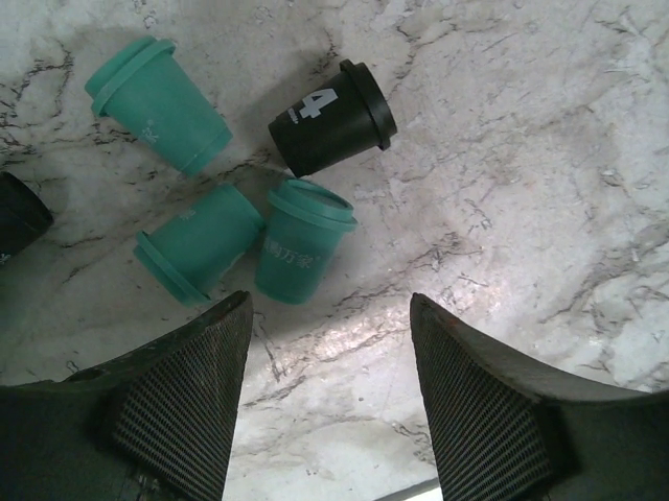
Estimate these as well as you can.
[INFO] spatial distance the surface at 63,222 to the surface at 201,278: 2.6 in
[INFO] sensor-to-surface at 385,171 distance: 7.2 in
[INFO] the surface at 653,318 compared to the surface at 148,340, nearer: the surface at 148,340
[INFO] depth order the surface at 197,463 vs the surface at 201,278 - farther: the surface at 201,278
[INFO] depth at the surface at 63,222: 6.3 in
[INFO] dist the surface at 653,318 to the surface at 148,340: 10.1 in
